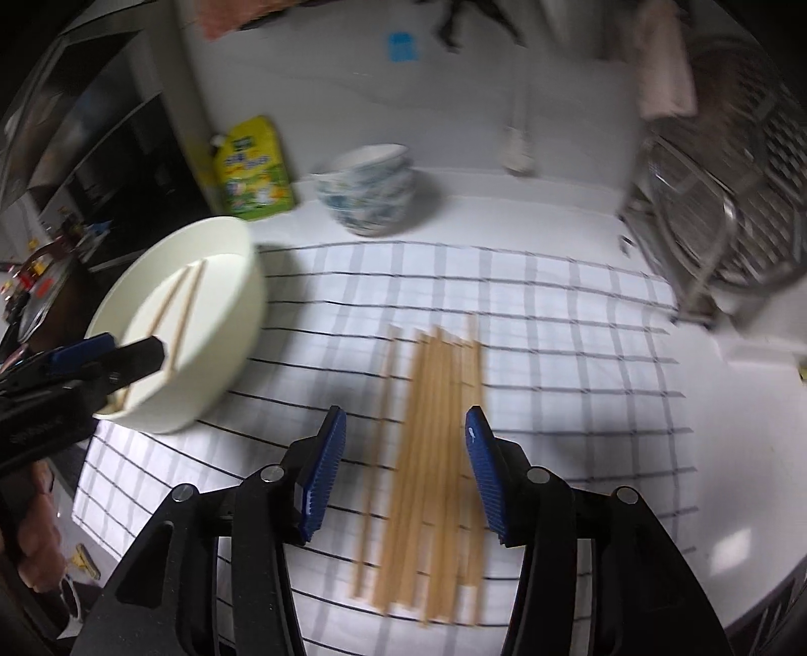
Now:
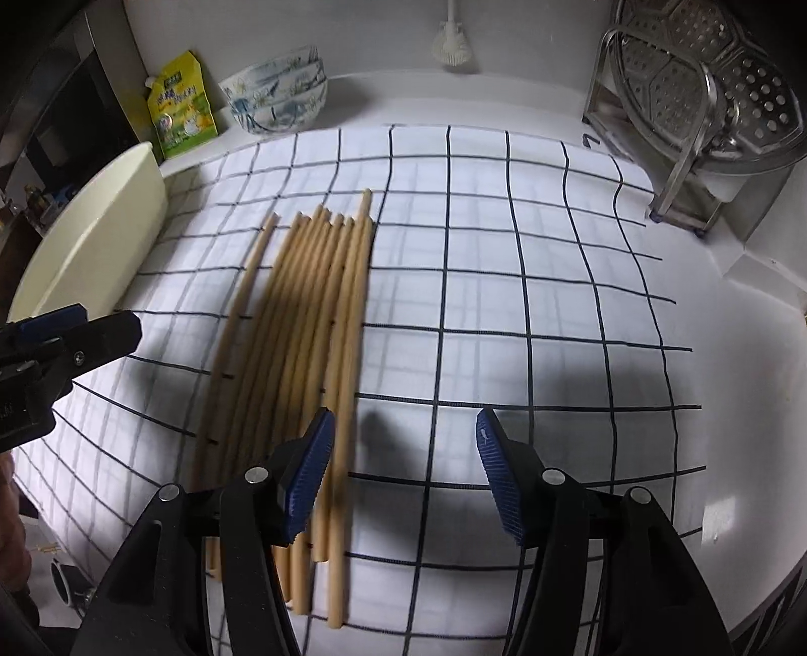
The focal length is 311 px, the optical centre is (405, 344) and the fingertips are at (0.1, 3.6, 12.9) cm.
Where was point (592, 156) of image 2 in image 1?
[632, 279]
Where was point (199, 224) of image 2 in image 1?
[312, 320]
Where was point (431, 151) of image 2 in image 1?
[514, 277]
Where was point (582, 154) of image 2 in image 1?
[626, 281]
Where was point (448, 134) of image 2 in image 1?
[526, 262]
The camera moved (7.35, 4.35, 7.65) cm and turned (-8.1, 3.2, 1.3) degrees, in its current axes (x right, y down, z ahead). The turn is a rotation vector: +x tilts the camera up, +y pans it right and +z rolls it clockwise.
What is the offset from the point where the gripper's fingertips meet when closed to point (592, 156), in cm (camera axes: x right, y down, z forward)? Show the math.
Same point in image 1: (632, 279)
Lens distortion: too large to triangulate
Depth by eye ≈ 18.1 cm
Right of the camera ≈ 14.9 cm
Down from the camera ≈ -15.1 cm
From the fingertips = (right, down, depth) − fingertips = (14.9, -15.1, 18.1) − (0.1, 3.6, 12.9) = (14.8, -18.7, 5.2) cm
Between the fingers? no
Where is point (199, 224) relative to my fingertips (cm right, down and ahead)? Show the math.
Same point in image 1: (312, 320)
Lens distortion: too large to triangulate
Depth by eye ≈ 22.4 cm
Right of the camera ≈ -18.9 cm
Down from the camera ≈ -11.0 cm
From the fingertips = (right, down, depth) − fingertips = (-18.9, -11.0, 22.4) − (0.1, 3.6, 12.9) = (-19.0, -14.6, 9.5) cm
Between the fingers? no
